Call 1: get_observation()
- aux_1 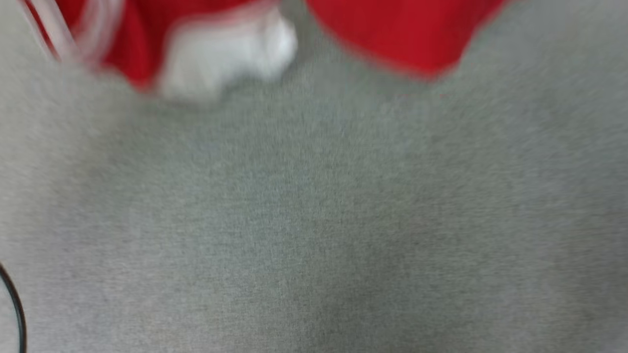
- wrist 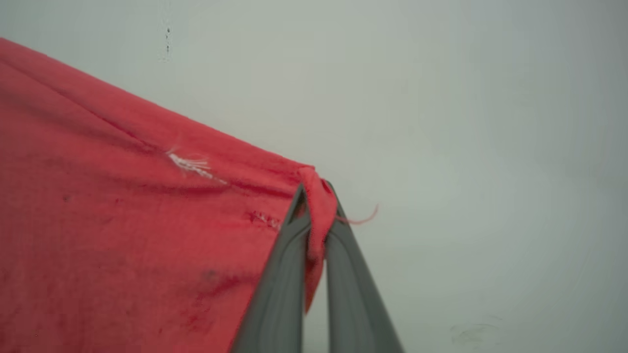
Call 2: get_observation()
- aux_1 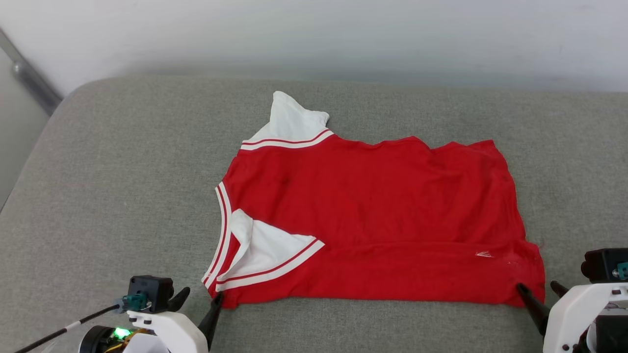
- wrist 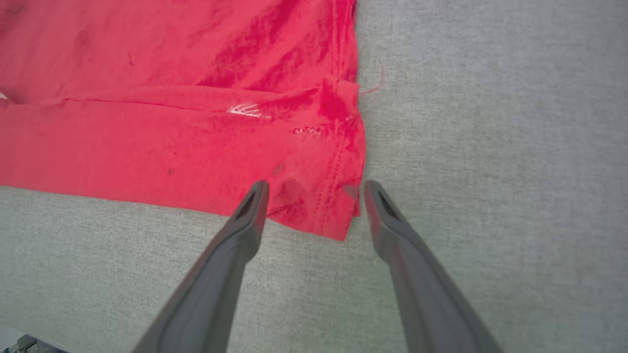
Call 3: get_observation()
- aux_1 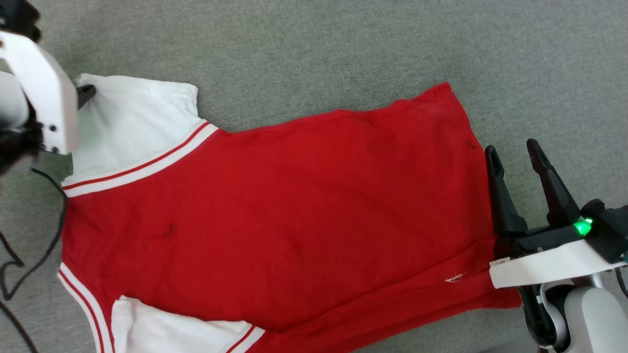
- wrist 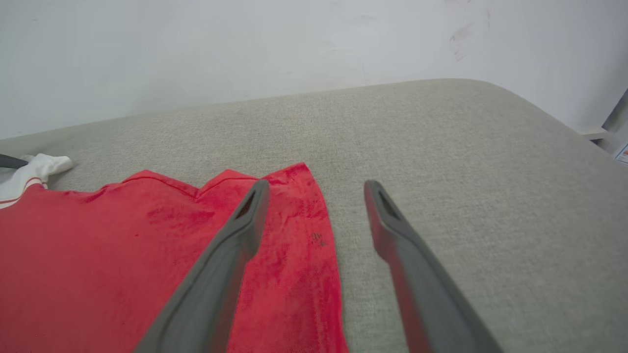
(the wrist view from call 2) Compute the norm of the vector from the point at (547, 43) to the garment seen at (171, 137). 25.3 cm
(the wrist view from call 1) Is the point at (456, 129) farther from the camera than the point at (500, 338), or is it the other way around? The point at (500, 338)
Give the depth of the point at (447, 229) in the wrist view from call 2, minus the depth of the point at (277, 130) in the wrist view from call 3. -14.8 cm
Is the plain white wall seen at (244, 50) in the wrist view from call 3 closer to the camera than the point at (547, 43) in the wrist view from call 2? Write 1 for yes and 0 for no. 0
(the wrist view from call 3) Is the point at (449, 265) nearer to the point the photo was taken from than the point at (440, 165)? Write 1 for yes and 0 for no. 1
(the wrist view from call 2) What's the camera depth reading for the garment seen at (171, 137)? 15.7 cm
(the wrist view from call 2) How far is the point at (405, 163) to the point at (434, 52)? 7.8 cm
